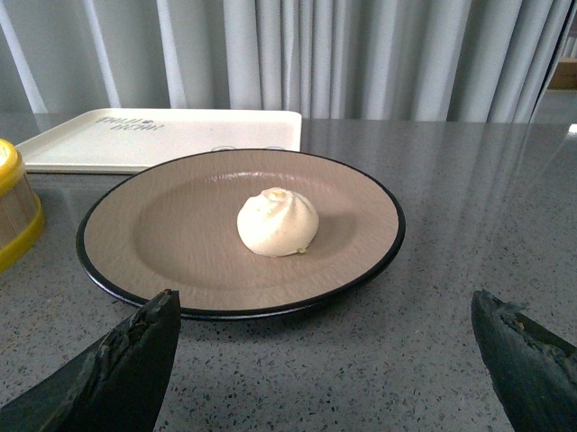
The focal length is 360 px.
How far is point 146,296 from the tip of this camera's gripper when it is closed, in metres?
0.115

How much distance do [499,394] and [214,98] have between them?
672 mm

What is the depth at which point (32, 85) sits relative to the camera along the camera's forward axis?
64.5 cm

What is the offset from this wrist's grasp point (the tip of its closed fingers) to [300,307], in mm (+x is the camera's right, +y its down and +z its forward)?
(-2, 19, 72)

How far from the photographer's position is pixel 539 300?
246 mm

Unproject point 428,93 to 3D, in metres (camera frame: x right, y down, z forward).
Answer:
(0.247, -0.225, 0.630)

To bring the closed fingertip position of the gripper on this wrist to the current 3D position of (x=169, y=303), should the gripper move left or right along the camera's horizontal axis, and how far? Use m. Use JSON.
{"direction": "left", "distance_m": 0.038}

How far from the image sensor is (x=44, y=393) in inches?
2.44

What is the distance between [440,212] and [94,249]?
0.982 ft

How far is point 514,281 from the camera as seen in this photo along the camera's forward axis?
0.263 m

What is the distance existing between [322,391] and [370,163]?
33.2 centimetres

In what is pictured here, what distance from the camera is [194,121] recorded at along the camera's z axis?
0.615 m

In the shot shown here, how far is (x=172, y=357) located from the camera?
0.309 feet

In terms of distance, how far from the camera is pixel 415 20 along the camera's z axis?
586mm

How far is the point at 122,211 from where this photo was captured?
25.9cm

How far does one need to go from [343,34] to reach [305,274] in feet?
1.601

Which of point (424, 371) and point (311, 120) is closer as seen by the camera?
point (424, 371)

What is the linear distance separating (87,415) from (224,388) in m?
0.135

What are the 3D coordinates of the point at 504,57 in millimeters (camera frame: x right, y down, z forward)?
(351, -266, 578)

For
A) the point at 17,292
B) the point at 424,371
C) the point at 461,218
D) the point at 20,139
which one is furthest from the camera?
the point at 20,139

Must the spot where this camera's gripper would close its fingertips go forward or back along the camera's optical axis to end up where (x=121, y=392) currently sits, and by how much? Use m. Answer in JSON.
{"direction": "back", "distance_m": 0.029}

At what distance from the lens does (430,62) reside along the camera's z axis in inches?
23.90

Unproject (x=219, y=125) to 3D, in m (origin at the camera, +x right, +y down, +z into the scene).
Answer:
(-0.115, -0.158, 0.596)

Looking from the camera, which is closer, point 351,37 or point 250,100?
point 351,37

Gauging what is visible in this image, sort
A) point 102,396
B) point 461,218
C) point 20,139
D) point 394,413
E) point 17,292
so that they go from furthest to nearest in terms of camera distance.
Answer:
point 20,139 > point 461,218 > point 17,292 > point 394,413 > point 102,396

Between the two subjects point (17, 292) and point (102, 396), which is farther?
point (17, 292)

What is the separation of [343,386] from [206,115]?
54.5cm
